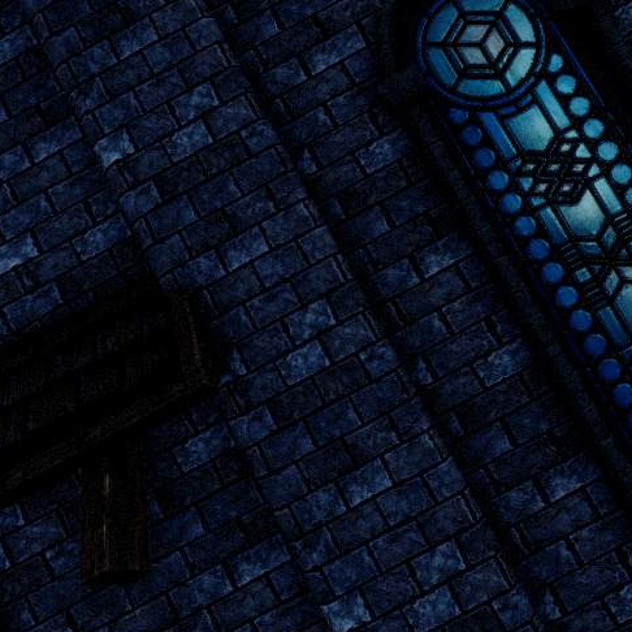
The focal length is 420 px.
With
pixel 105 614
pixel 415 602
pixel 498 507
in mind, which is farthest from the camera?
pixel 105 614

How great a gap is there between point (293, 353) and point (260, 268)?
20.6 inches

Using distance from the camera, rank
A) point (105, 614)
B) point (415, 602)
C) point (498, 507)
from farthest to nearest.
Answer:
point (105, 614)
point (498, 507)
point (415, 602)

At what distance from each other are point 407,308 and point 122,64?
7.56 ft

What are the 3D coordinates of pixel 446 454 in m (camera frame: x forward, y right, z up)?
(2.32, 0.73, -0.76)

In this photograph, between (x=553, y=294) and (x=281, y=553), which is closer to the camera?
(x=553, y=294)

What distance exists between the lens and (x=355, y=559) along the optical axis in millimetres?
2349

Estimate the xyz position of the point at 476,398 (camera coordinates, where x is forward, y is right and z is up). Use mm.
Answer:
(2481, 976, -493)

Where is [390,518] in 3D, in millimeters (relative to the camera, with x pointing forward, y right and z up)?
(2327, 419, -1101)

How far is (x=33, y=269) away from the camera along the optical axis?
283 centimetres

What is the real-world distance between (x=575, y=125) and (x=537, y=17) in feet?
2.47

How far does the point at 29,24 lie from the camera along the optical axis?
9.40 feet

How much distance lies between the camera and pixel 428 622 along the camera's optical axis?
2.30m

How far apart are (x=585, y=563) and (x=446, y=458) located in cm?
107

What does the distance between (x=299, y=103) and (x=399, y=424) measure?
209 centimetres

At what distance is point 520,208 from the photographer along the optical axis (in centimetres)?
248

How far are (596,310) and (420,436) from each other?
1329mm

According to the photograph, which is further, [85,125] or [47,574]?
[47,574]

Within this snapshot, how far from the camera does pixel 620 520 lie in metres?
2.37

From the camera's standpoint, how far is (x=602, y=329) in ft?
7.93

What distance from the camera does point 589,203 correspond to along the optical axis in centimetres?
243

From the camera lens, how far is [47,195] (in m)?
2.83
